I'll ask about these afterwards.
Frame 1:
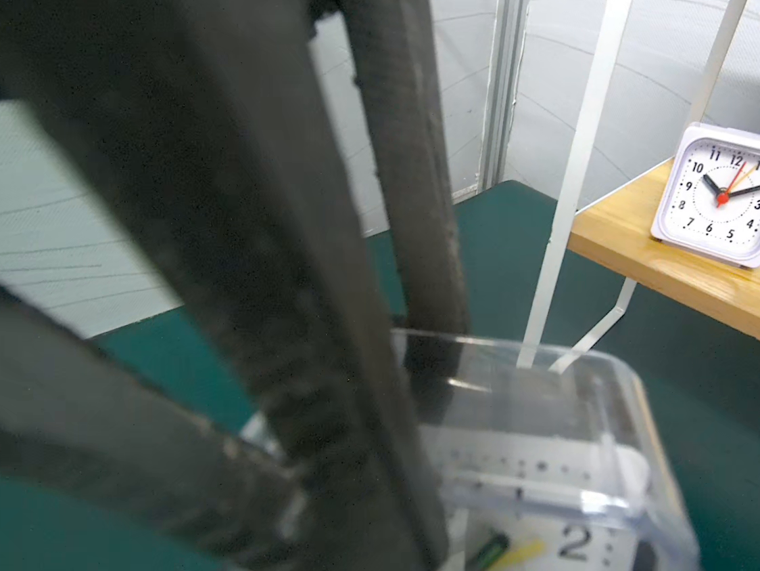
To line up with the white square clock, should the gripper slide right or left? right
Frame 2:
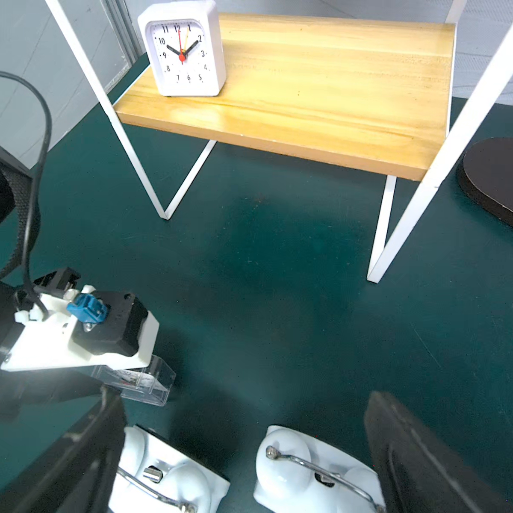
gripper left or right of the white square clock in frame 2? right
